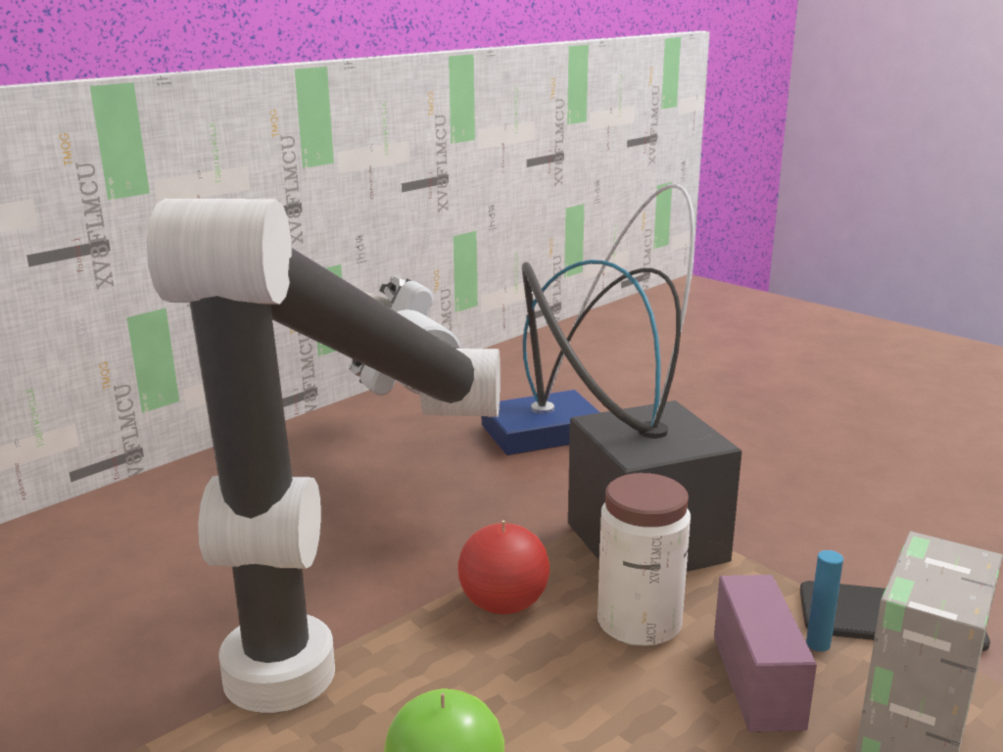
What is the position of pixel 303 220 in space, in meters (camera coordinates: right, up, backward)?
(-0.235, 0.184, -1.161)

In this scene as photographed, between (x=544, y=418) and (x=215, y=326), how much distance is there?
579 mm

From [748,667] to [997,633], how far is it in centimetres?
26.1

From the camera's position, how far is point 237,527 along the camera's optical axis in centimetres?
68.6

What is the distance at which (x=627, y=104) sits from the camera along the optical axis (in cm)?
154.2

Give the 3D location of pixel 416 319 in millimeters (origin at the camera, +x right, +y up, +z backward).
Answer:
(-88, 58, -1018)

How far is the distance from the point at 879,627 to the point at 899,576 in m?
0.04

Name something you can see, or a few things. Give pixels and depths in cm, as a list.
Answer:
- block (764,654): 70.0 cm
- jar (643,558): 76.7 cm

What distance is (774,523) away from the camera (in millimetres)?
986

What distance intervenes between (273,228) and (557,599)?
430 millimetres

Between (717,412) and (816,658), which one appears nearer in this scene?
(816,658)

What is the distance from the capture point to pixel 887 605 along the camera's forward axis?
61.3cm

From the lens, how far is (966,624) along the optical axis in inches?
23.25

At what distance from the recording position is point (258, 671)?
0.73 meters

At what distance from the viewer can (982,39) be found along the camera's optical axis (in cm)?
337.2

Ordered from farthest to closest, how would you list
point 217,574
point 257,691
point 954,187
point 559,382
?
point 954,187, point 559,382, point 217,574, point 257,691

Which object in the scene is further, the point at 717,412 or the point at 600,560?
the point at 717,412

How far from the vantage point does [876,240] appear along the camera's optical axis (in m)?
3.91
